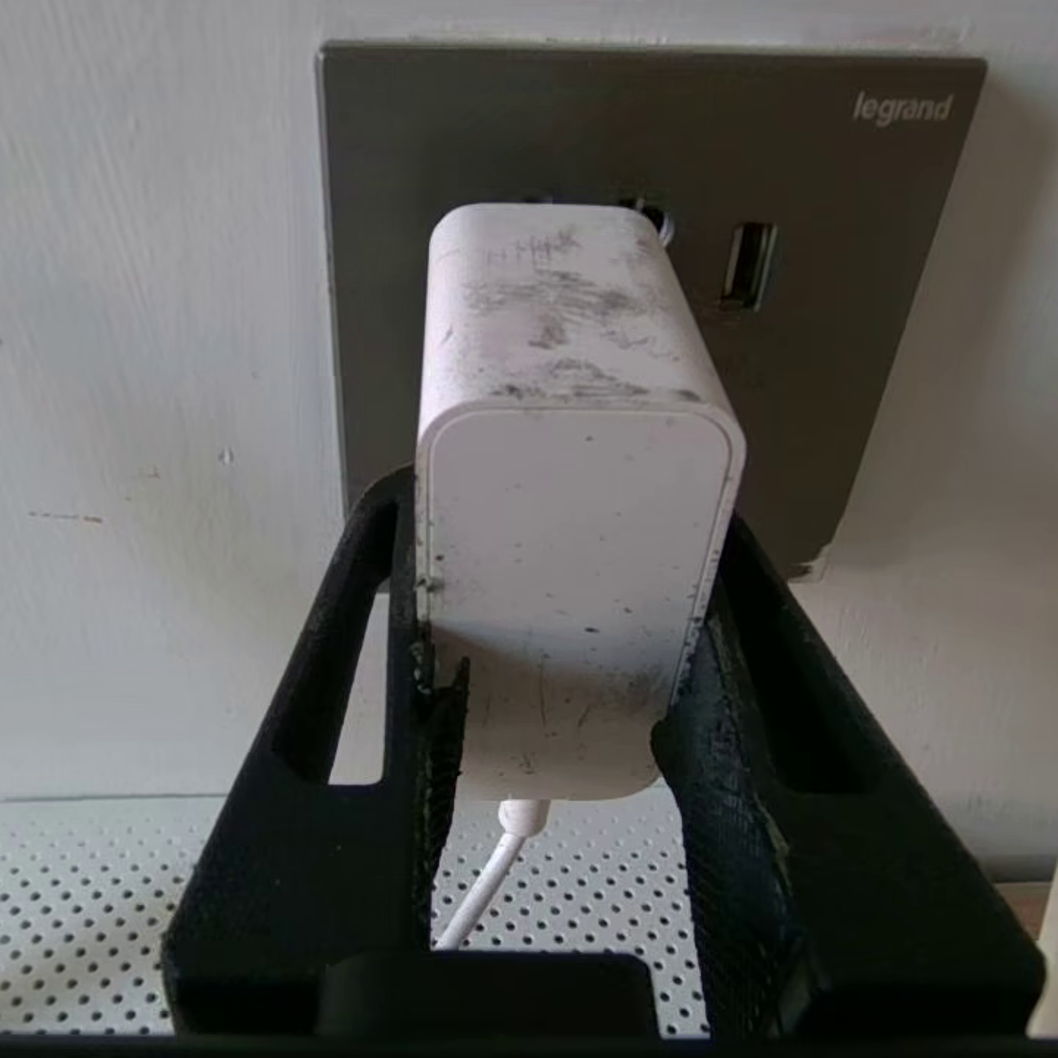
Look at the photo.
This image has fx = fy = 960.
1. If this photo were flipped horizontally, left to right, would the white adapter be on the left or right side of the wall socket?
right
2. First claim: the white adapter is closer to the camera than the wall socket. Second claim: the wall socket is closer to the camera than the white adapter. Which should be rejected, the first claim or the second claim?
the second claim
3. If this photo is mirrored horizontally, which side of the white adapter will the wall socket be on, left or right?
left
